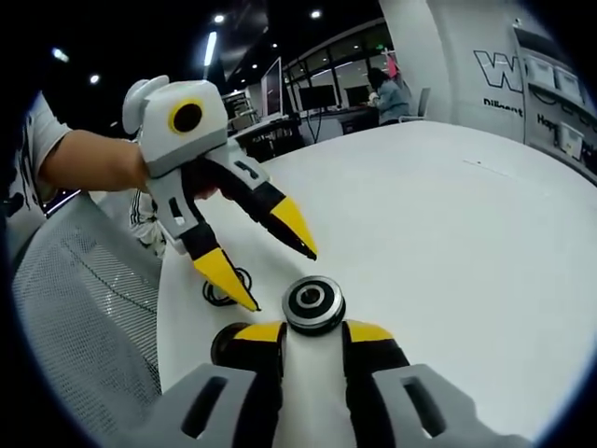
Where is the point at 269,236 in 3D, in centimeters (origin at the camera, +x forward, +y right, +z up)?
(23.2, -4.4, -0.8)

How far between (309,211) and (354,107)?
2.301 meters

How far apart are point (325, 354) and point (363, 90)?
3.269 meters

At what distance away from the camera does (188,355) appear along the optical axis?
0.117m

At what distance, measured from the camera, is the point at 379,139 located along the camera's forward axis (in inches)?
20.77

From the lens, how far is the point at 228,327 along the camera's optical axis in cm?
11.8

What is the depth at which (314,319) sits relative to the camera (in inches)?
4.50

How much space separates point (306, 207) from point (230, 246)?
0.368 ft

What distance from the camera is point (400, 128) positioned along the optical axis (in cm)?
64.7

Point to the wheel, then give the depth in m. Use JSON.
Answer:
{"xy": [313, 303], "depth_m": 0.121}

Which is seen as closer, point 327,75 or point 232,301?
point 232,301

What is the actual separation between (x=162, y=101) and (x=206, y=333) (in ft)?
0.605

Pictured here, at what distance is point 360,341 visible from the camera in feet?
0.262

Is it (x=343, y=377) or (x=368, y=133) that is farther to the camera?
(x=368, y=133)

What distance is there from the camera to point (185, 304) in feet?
0.545

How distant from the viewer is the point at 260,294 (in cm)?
16.1

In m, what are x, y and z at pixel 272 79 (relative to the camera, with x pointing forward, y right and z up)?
(0.609, -0.131, 0.589)
